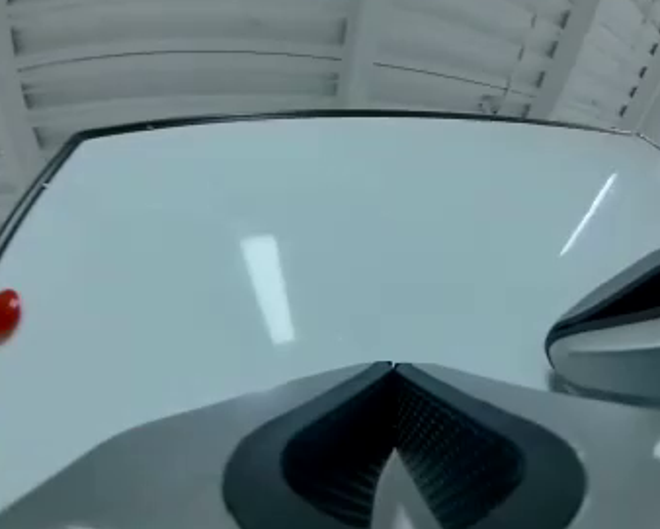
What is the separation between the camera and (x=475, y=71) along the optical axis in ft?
4.472

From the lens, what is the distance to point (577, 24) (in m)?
1.088

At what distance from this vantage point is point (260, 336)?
13.8 centimetres

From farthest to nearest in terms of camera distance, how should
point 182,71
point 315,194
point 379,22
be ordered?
1. point 182,71
2. point 379,22
3. point 315,194

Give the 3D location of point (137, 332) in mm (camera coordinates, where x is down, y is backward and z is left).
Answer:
(34, -133, 91)

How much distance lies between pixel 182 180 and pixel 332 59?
53.50 inches

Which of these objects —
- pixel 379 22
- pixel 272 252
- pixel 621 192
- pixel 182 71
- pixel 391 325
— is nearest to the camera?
pixel 391 325

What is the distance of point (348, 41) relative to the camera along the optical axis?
1.111m

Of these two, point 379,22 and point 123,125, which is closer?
point 123,125

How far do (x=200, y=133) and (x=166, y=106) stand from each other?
130.1 cm

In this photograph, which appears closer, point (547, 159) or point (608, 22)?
point (547, 159)

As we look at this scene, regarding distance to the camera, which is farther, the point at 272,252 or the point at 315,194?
the point at 315,194

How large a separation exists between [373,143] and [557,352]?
23.3cm

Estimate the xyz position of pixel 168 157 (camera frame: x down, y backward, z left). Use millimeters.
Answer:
(-87, -234, 140)

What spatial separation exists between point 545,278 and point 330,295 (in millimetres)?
141

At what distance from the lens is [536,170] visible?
0.853 ft

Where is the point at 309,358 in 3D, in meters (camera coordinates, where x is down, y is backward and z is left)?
(0.042, -0.133, 0.010)

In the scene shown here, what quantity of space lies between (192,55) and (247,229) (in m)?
1.370

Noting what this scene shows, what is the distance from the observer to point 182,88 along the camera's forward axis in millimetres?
1176

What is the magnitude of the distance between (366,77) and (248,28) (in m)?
0.564

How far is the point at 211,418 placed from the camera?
0.079 m

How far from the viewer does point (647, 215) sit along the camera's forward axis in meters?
0.223

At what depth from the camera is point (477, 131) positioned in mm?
311
